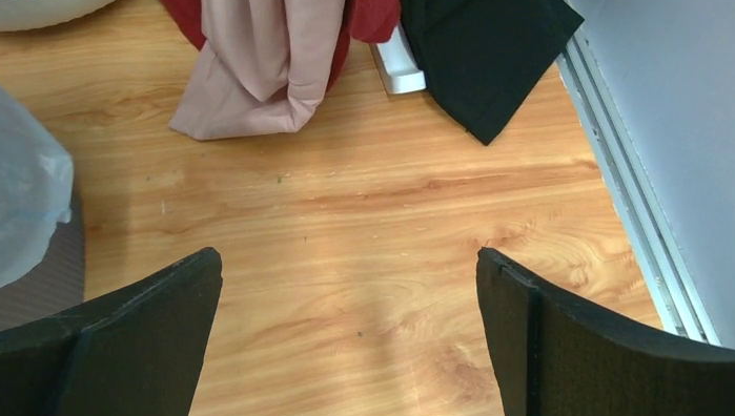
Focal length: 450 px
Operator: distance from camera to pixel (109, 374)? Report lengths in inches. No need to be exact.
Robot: 3 inches
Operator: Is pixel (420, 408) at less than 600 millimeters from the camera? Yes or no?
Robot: Yes
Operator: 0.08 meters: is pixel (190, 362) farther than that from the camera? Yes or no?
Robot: Yes
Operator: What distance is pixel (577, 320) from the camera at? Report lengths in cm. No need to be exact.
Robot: 9 centimeters
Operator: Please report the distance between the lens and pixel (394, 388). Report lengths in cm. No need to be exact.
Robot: 31 centimeters
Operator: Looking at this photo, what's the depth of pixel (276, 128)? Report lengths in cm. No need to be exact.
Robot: 32 centimeters
